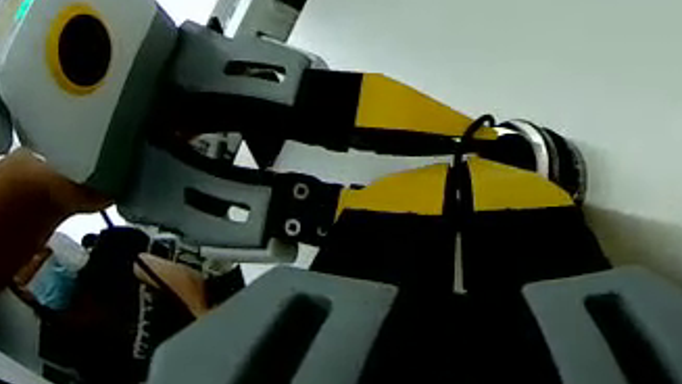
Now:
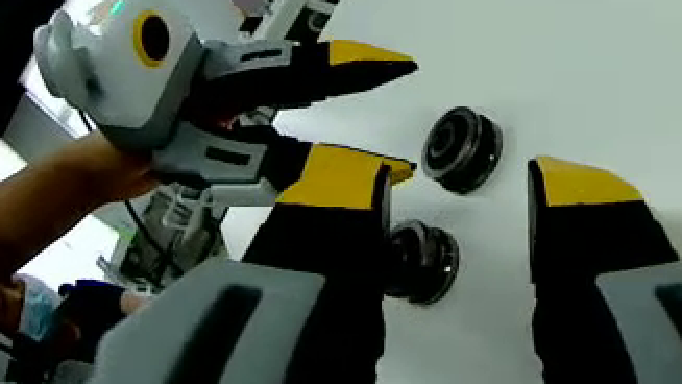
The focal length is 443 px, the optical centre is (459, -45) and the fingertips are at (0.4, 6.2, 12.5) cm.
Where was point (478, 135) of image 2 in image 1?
[555, 155]
